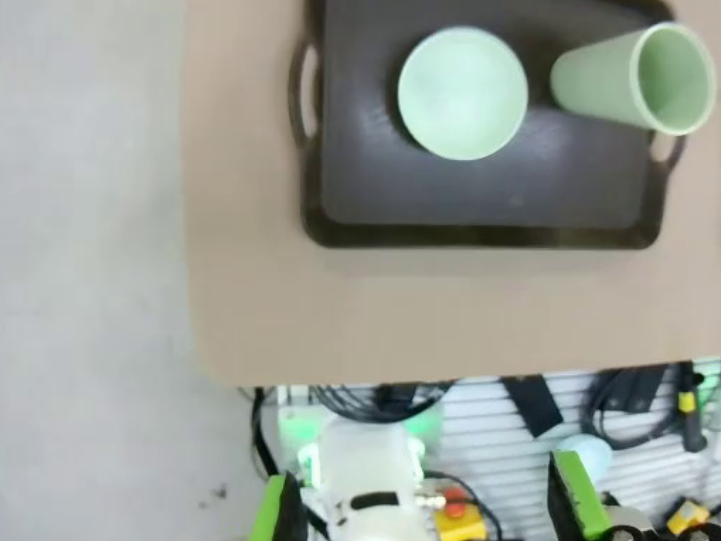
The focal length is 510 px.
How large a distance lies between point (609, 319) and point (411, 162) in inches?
14.02

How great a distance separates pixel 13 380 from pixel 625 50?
1.622 meters

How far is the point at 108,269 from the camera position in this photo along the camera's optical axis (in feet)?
4.026

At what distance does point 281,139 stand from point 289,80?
0.057m

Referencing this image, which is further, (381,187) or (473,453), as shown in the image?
(473,453)

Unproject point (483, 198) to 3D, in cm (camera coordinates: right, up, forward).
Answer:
(13.0, 7.6, 53.1)

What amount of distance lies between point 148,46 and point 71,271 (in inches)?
23.71

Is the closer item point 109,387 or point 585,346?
point 585,346

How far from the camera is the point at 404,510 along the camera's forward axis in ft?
1.701

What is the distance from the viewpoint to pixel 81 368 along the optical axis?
4.239 feet

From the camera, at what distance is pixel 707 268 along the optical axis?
64.8 centimetres

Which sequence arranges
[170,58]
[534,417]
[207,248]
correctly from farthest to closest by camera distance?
[170,58] > [534,417] > [207,248]

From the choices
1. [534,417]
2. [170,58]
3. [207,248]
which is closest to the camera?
[207,248]

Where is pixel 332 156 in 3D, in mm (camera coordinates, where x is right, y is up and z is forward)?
(-27, 109, 482)

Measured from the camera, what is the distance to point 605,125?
537 millimetres

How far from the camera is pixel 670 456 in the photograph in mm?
886

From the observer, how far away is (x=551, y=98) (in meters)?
0.511

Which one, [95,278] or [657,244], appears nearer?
[657,244]

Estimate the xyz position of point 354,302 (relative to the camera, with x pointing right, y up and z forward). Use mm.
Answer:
(-6, -33, 537)

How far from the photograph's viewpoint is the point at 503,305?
0.582 meters

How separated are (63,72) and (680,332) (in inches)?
55.18

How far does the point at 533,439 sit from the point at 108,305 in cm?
108.2

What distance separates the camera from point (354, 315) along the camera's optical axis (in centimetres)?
54.2
